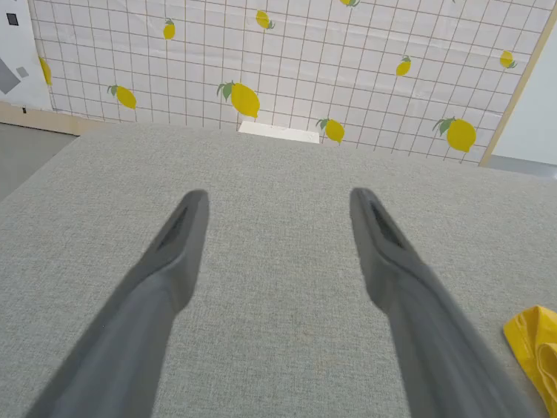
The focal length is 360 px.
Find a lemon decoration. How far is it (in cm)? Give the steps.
Pixel: (234, 90)
Opposite edges: (224, 83), (258, 111)
Apparent span = √((258 - 224)² + (111 - 83)²) = 44 px
Actual span ≈ 11.8 cm
Distance = focal length × actual span / apparent span = 360 × 11.8 / 44 = 96.5 cm
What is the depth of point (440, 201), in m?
0.386
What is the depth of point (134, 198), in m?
0.349
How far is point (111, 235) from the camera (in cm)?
30.5
